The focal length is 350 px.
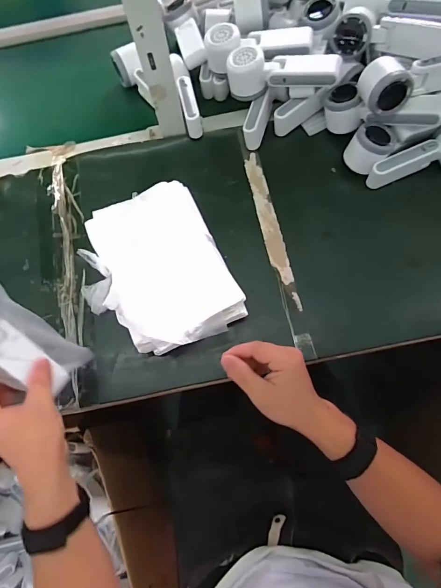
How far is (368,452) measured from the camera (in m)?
0.376

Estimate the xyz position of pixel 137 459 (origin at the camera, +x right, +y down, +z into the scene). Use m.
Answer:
(-0.173, 0.343, 0.722)

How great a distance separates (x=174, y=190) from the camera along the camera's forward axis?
1.704 feet

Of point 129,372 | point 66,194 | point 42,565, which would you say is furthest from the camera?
point 66,194

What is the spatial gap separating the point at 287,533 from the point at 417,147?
59.0 cm

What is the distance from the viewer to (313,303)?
49.4 centimetres

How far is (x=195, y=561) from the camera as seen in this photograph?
2.108ft

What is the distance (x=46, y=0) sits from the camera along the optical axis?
3.389 ft

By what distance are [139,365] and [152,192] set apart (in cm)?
24.9

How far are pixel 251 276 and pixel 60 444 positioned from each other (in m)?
0.316

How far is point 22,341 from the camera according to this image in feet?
1.257

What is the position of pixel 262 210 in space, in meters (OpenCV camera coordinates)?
(0.065, -0.130, 0.539)

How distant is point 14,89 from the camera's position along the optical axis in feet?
5.480

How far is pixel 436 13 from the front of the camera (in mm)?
503

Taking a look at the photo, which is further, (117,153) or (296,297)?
(117,153)

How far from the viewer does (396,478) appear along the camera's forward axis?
1.251ft

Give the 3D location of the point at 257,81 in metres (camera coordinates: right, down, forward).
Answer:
(0.057, -0.329, 0.539)

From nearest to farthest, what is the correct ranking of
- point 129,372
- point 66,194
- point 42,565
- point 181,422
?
point 42,565 → point 129,372 → point 66,194 → point 181,422

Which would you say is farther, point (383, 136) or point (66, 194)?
point (66, 194)

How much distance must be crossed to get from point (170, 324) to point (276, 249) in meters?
0.195

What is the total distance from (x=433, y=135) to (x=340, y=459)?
1.584 feet

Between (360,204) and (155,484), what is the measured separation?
65.3 centimetres
